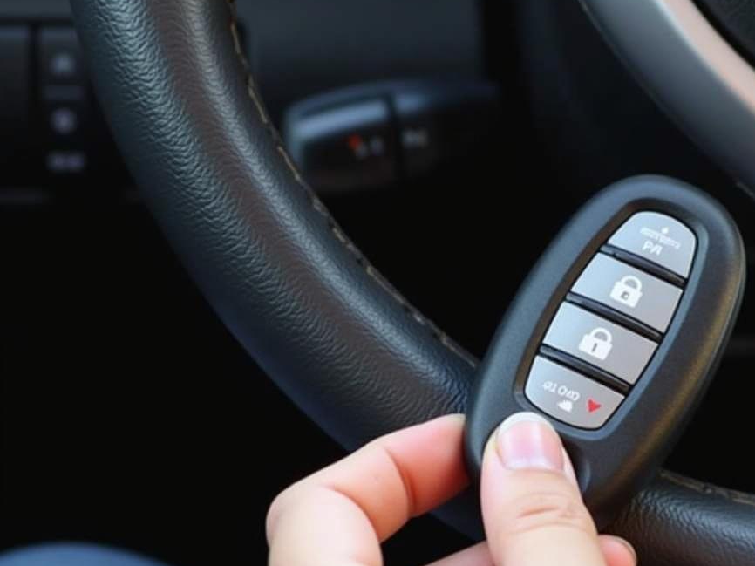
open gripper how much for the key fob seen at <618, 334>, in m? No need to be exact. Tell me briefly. About 0.04 metres.
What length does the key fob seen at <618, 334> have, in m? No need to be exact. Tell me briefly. 0.08 metres end to end.
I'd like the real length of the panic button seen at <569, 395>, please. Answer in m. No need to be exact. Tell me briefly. About 0.02 metres, I think.
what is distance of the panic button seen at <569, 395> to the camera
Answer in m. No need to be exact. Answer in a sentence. I'd say 0.46 metres.
